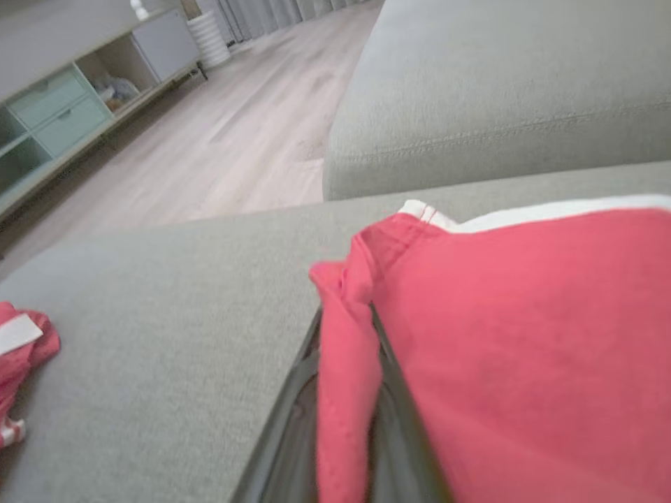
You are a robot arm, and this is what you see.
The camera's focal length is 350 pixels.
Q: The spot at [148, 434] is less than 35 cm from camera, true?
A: yep
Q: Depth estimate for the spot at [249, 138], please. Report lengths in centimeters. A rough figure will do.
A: 156
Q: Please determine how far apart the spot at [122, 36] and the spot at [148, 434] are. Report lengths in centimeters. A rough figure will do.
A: 269
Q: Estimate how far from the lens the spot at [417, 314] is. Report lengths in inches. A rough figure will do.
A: 5
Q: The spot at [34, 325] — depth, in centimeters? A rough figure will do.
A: 26
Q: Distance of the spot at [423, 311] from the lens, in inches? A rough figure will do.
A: 5
